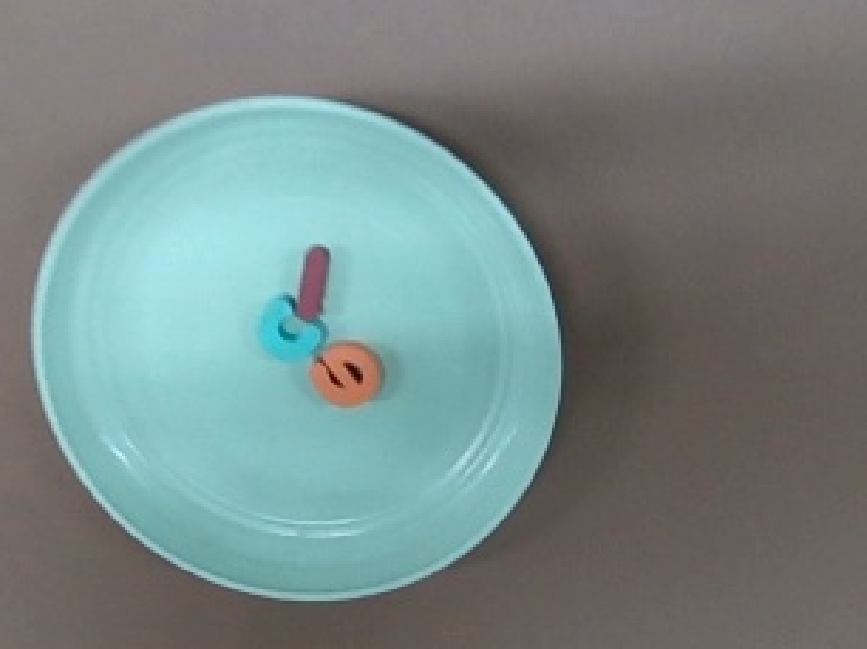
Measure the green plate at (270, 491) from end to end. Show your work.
Actual span ≈ 19.4 cm
Opposite edges: (35, 348), (559, 348)
Span in pixels = 559 − 35 = 524 px
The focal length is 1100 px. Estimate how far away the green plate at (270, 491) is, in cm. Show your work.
Depth = focal length × actual span ÷ span in pixels = 1100 × 19.4 ÷ 524 = 40.7 cm
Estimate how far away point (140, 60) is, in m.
0.40
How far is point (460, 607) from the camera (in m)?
0.45
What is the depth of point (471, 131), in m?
0.39
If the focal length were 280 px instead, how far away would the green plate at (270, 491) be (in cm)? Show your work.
Depth = focal length × actual span ÷ span in pixels = 280 × 19.4 ÷ 524 = 10.4 cm
